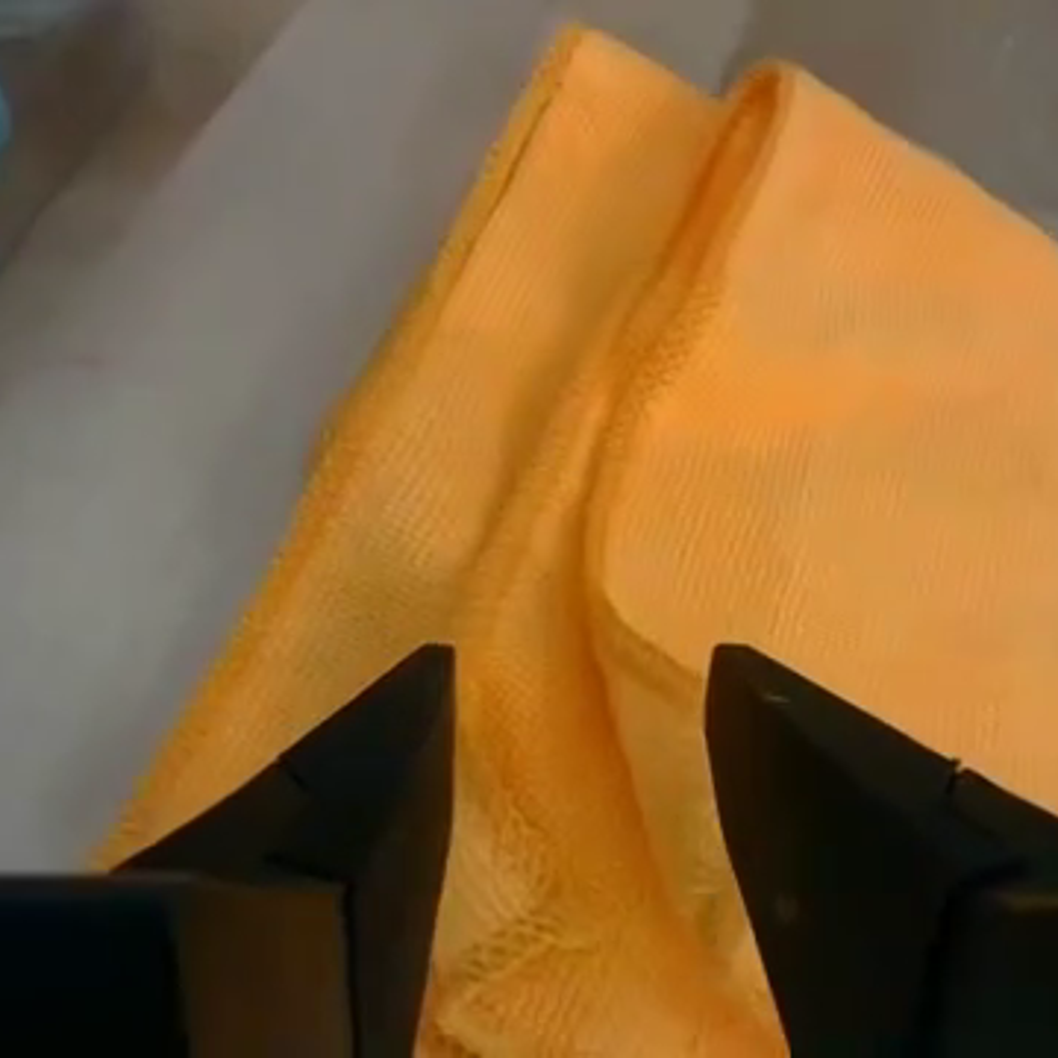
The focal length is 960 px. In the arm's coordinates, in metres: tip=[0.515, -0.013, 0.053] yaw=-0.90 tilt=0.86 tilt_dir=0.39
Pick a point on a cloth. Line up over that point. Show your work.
Cloth: pixel (762, 407)
Spot straight below the gripper: (505, 761)
Gap right in the image: about 0.052 m
Gap up in the image: about 0.071 m
Image right, in the arm's axes = (cos(yaw), sin(yaw)) = (cos(-0.90), sin(-0.90)) = (0.622, -0.783)
Image up, in the arm's axes = (-sin(yaw), cos(yaw)) = (0.783, 0.622)
Move = gap right * image right + gap up * image up = 0.052 * (0.622, -0.783) + 0.071 * (0.783, 0.622) = (0.088, 0.003) m
Goal = tip + move = (0.515, -0.013) + (0.088, 0.003) = (0.603, -0.010) m
Length of the move = sqrt(0.088^2 + 0.003^2) = 0.088 m
Already lined up (within 0.02 m)? 0.088 >= 0.02, so no
